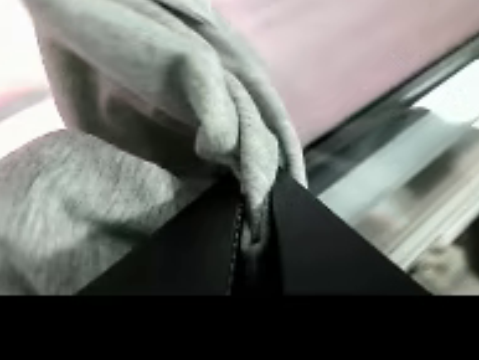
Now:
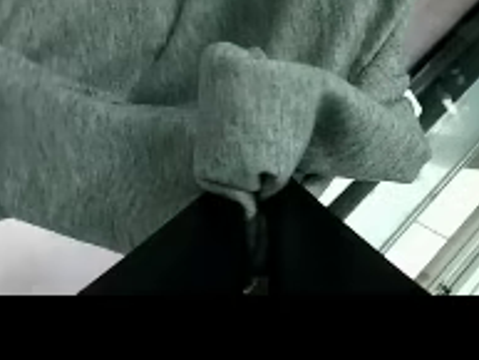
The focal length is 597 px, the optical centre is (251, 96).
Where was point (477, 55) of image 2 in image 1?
[363, 146]
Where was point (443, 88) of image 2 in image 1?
[332, 166]
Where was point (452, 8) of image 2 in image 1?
[351, 100]
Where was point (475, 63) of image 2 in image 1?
[360, 152]
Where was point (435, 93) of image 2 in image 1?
[326, 168]
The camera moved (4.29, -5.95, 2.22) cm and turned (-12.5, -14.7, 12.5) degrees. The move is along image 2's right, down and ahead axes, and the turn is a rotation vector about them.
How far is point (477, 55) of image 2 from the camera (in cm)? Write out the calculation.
Same point in image 1: (363, 146)
Lens distortion: small
Without the rotation = (363, 146) rotated by (12.5, 14.7, -12.5) degrees = (529, -32)
Parallax in y = -32 − 55 = -87 px
Pixels from centre = -32 − 96 = -128 px
Depth = (focal length × move down − pixels from centre × move ahead) ÷ parallax = (597 × (-5.95) − (-128) × 2.22) ÷ (-87) = (-3552.15 − (-284.16)) ÷ (-87) = -3267.99 ÷ (-87) = 37.6 cm
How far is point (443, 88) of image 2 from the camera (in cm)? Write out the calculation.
Same point in image 1: (332, 166)
Lens distortion: small
Without the rotation = (332, 166) rotated by (12.5, 14.7, -12.5) degrees = (497, -3)
Parallax in y = -3 − 88 = -91 px
Pixels from centre = -3 − 96 = -99 px
Depth = (focal length × move down − pixels from centre × move ahead) ÷ parallax = (597 × (-5.95) − (-99) × 2.22) ÷ (-91) = (-3552.15 − (-219.78)) ÷ (-91) = -3332.37 ÷ (-91) = 36.6 cm
